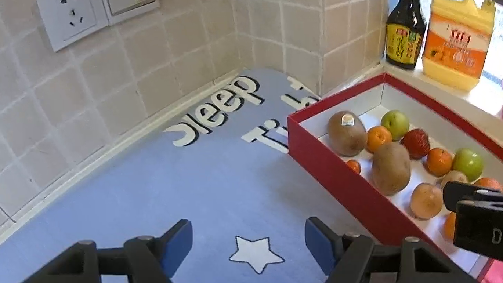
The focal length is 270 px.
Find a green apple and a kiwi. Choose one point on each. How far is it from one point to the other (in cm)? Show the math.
Green apple: pixel (395, 122), depth ≈ 35.9 cm
Kiwi: pixel (346, 131), depth ≈ 34.6 cm
Difference across the image ≈ 8.8 cm
Depth difference = 35.9 - 34.6 = 1.3 cm
Distance = sqrt(difference across the image^2 + depth difference^2) = sqrt(8.8^2 + 1.3^2) = 8.9 cm
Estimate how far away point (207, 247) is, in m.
0.300
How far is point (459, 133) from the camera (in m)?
0.324
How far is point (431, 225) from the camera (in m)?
0.276
